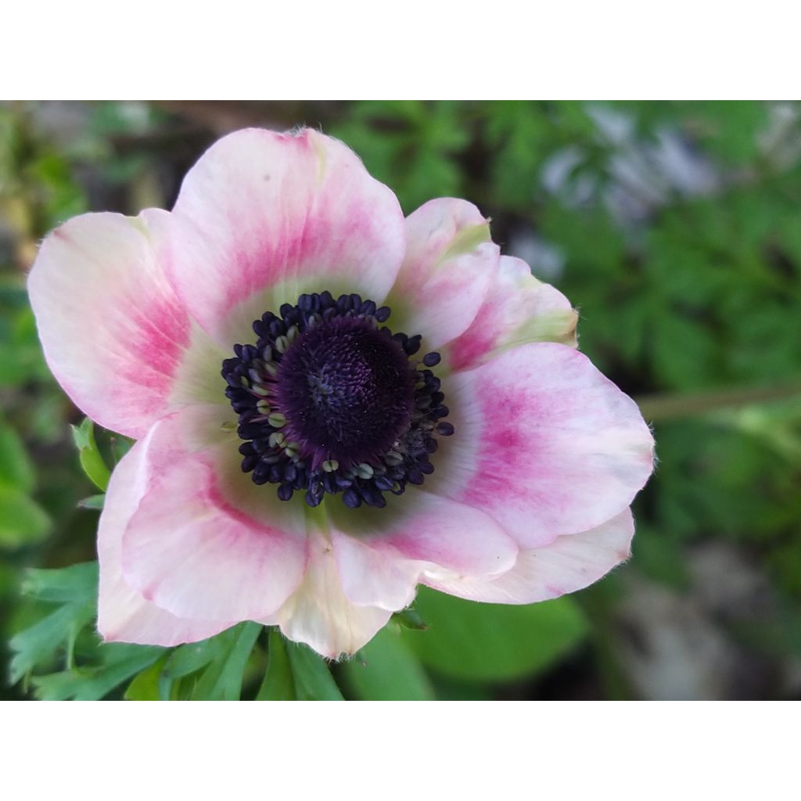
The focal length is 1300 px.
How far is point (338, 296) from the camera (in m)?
0.139
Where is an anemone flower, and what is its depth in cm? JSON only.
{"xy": [327, 403], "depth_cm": 13.3}
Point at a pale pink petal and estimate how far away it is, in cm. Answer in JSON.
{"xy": [279, 229], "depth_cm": 12.9}
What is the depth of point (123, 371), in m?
0.126
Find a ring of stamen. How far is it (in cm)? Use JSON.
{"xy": [335, 402], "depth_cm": 13.3}
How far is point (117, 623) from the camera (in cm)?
12.1
